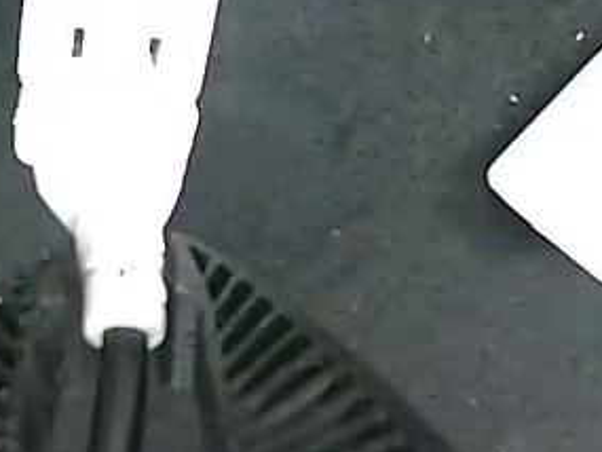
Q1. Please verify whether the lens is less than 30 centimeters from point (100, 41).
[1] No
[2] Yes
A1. 2

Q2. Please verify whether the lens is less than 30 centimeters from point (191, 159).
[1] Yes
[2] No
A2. 1

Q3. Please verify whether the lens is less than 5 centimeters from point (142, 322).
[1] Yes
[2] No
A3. 2

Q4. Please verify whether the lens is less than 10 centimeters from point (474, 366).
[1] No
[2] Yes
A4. 1

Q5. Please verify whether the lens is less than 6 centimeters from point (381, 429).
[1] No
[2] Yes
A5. 1

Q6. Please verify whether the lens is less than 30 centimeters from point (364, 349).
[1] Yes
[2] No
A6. 1

